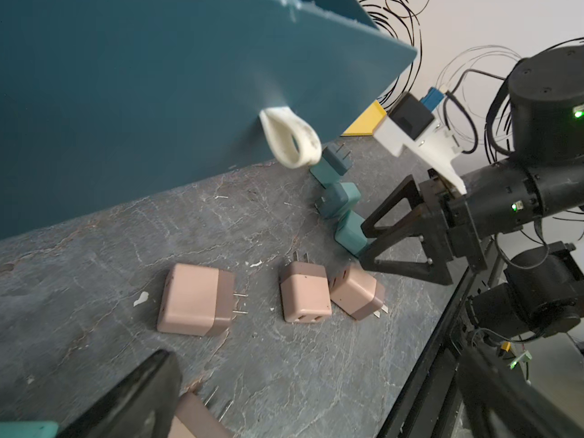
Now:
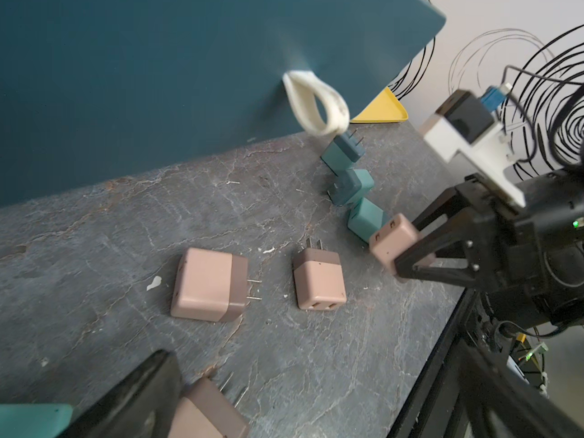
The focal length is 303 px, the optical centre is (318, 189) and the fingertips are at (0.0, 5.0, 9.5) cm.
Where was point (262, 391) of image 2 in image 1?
[247, 405]
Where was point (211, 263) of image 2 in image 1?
[197, 277]
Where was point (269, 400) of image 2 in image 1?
[254, 413]
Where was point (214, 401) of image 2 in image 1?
[199, 415]
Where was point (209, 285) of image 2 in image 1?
[195, 299]
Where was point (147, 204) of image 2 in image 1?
[135, 220]
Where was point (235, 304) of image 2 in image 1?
[221, 318]
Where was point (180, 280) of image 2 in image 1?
[167, 295]
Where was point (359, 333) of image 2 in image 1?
[345, 344]
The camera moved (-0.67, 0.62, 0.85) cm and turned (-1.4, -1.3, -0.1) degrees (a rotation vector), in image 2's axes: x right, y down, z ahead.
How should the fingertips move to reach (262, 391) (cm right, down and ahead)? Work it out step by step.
In image 1: (247, 405)
Lens distortion: small
Corrected for the turn = (247, 405) rotated by (1.4, 1.3, 0.1) degrees = (255, 393)
Parallax in x = 255 - 262 = -7 px, too small to triangulate
Estimated depth: about 21.3 cm
Right of the camera: about -4.0 cm
Down from the camera: about 13.3 cm
Offset = (right, down, depth) - fingertips = (-4.0, 13.3, 21.3) - (0.0, 5.0, 9.5) = (-4.0, 8.3, 11.8) cm
Between the fingers? no
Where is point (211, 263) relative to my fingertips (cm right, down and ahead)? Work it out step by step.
In image 1: (197, 277)
Lens distortion: small
Corrected for the turn = (197, 277) rotated by (1.4, 1.3, 0.1) degrees = (206, 268)
Parallax in x = 206 - 211 = -5 px, too small to triangulate
Estimated depth: about 21.4 cm
Right of the camera: about -7.6 cm
Down from the camera: about 4.9 cm
Offset = (right, down, depth) - fingertips = (-7.6, 4.9, 21.4) - (0.0, 5.0, 9.5) = (-7.6, -0.1, 11.9) cm
Between the fingers? no
